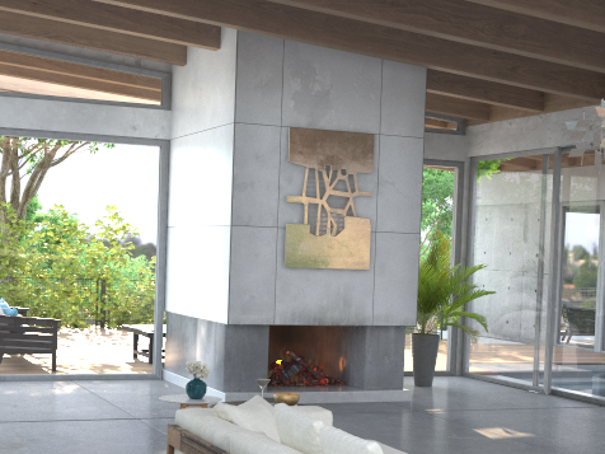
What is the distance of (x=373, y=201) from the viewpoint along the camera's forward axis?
37.0ft

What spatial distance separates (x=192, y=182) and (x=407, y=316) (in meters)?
2.63

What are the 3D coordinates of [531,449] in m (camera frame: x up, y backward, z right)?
(-1.75, -8.77, 1.80)

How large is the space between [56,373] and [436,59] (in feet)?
17.2

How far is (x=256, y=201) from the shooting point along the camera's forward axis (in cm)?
1079

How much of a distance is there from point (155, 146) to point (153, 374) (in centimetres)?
254

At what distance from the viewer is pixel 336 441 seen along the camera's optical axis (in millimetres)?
5073

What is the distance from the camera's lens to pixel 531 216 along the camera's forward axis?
12.9 meters

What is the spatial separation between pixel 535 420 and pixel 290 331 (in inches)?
144

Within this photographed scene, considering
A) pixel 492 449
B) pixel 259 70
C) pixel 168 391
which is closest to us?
pixel 492 449

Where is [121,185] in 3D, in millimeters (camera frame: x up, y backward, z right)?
(458, -12466, -1997)

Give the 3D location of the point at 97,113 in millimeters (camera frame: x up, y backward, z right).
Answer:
(1220, -12311, -2226)

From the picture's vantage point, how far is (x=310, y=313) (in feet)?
36.1

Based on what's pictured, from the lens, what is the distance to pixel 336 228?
1109cm

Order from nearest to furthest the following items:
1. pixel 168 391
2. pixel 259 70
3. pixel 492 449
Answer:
1. pixel 492 449
2. pixel 259 70
3. pixel 168 391

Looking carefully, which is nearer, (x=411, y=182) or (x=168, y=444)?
(x=168, y=444)

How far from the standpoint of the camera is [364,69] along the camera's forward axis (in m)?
11.3

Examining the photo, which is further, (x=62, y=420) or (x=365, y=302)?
(x=365, y=302)

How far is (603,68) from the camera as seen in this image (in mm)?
10200

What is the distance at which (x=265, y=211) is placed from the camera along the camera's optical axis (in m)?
10.8

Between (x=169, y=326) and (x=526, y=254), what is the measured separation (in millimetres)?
4149

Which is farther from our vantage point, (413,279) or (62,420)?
(413,279)

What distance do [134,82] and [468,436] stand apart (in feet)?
18.6
